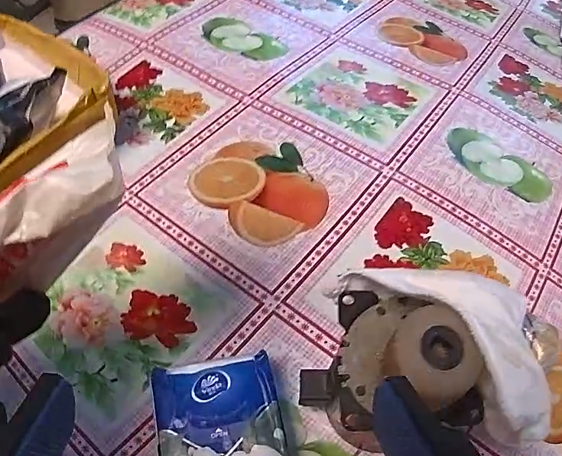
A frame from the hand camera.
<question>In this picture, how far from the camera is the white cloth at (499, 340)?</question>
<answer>14 centimeters</answer>
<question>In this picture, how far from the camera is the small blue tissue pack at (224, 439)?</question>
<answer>19 centimeters</answer>
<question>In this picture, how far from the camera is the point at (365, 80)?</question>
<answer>38 centimeters</answer>
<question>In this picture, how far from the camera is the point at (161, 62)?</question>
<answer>38 centimeters</answer>
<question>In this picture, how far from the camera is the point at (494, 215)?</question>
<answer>29 centimeters</answer>
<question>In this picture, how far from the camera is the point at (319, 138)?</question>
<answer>33 centimeters</answer>
